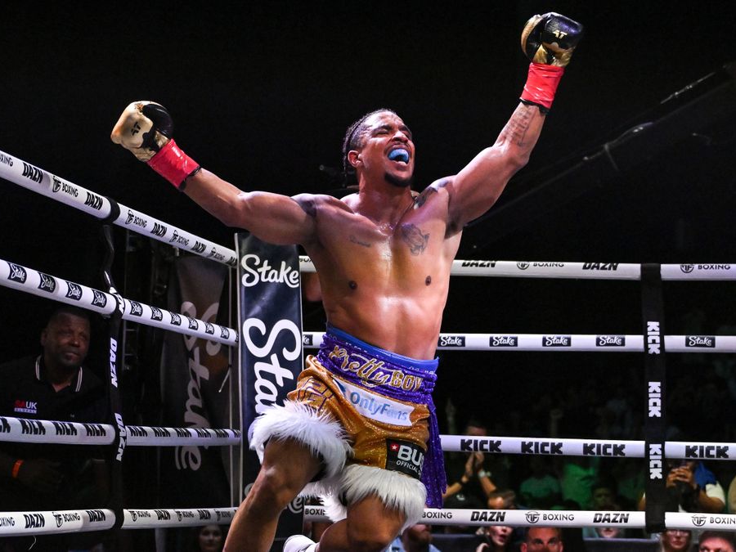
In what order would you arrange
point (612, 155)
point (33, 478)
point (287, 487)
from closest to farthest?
1. point (287, 487)
2. point (33, 478)
3. point (612, 155)

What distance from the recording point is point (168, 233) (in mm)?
3011

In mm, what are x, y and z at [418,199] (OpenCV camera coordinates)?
(145, -222, 2869)

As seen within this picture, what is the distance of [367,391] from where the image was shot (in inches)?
103

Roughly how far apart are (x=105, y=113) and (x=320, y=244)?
4934 millimetres

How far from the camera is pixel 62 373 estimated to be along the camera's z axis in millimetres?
3369

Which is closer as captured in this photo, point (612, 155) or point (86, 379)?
point (86, 379)

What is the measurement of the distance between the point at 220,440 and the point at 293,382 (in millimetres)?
314

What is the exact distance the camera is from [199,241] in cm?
322

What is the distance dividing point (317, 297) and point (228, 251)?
45 cm

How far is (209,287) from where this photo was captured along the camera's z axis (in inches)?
136

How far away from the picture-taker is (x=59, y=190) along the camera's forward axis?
2.46 meters

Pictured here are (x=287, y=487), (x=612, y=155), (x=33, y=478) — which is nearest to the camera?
(x=287, y=487)

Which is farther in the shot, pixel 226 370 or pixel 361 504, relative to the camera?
pixel 226 370

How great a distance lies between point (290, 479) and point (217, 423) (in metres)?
0.94

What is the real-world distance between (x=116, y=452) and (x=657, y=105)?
5.66 metres

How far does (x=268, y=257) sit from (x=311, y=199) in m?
0.65

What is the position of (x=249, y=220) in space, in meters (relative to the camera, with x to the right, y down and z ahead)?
(-0.32, -0.15, 2.67)

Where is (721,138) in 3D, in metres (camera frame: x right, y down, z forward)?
(2.72, -1.06, 7.70)

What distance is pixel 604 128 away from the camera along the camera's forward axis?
26.1 feet

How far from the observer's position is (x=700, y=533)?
425cm

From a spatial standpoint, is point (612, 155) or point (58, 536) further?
point (612, 155)

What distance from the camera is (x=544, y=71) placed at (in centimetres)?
289
